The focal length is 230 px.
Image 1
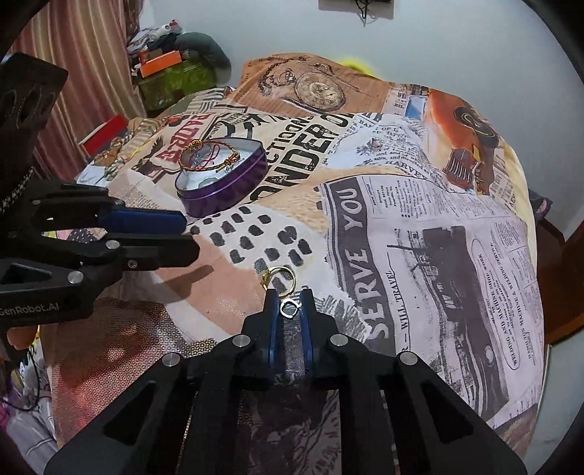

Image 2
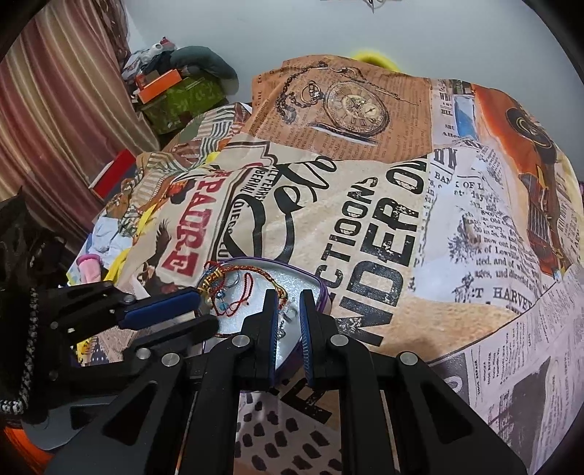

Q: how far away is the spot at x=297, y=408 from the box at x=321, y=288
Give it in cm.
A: 8.1
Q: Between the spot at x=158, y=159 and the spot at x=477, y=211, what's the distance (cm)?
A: 95.1
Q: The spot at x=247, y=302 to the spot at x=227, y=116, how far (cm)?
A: 86.4
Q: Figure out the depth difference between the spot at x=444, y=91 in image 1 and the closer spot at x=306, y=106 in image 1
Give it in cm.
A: 35.1
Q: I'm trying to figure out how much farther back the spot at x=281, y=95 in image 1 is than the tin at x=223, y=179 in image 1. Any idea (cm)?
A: 25.5
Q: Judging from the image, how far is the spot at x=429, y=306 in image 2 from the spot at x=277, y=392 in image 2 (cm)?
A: 12.4
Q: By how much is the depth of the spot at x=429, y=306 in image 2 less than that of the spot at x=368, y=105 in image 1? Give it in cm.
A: 33.7
